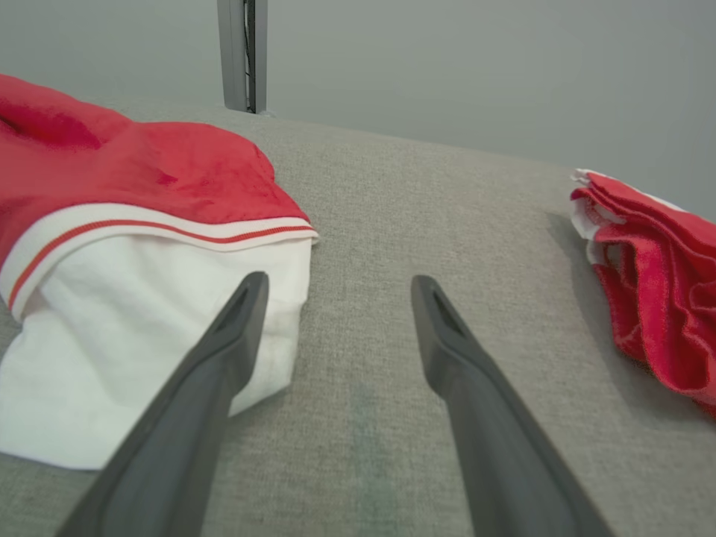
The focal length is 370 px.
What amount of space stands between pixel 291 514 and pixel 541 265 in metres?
0.184

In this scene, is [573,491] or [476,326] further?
[476,326]

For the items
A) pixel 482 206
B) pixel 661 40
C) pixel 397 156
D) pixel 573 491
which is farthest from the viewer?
pixel 661 40

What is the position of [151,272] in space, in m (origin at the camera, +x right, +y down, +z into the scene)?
(-0.078, 0.001, 0.133)

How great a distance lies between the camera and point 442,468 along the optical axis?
12.6 centimetres

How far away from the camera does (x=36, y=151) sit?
0.181m

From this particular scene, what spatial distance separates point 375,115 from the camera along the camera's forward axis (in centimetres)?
61.4

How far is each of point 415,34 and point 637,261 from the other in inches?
19.86

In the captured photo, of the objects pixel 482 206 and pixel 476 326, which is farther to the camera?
pixel 482 206

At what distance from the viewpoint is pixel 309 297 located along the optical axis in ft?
0.545

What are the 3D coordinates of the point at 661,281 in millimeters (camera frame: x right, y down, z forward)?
(135, 6, 164)

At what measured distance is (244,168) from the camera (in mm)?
207

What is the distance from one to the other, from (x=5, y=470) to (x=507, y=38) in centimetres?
67.4

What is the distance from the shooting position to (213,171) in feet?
0.659

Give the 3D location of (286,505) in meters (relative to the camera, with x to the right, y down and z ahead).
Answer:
(-0.022, 0.072, 0.109)

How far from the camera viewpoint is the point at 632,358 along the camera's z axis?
174 millimetres

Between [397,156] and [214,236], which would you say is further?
[397,156]

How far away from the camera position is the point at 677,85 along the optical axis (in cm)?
56.7

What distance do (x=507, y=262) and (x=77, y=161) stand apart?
0.237m

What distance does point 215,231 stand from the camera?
0.553ft

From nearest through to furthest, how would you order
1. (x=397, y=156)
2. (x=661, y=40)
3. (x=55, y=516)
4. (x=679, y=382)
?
(x=55, y=516)
(x=679, y=382)
(x=397, y=156)
(x=661, y=40)

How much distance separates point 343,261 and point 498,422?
0.128 meters

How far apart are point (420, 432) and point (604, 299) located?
143 millimetres
